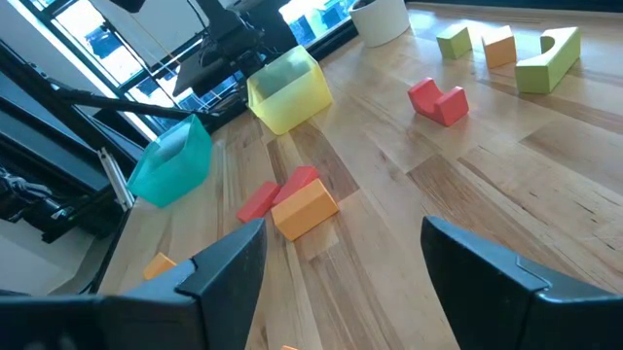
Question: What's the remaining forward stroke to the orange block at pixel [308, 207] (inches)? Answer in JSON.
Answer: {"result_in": 7.3}

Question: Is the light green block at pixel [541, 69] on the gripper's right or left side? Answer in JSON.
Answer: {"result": "right"}

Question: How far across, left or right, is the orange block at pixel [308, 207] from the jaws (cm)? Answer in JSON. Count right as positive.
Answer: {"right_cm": -2.0}

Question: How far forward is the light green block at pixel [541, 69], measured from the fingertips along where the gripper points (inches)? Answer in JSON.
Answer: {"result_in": 7.9}

